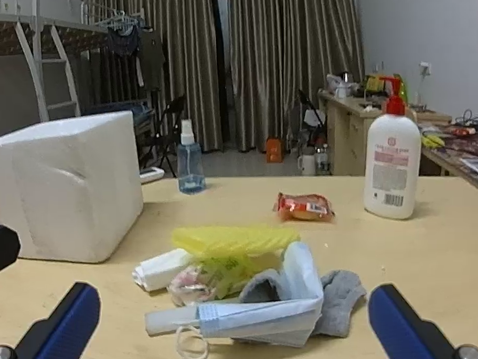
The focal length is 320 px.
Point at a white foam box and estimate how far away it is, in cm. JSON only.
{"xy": [63, 182], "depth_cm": 32.0}
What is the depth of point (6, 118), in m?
2.385
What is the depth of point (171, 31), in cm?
341.8
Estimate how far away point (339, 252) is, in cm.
35.9
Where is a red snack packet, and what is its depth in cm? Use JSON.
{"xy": [307, 207], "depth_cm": 43.3}
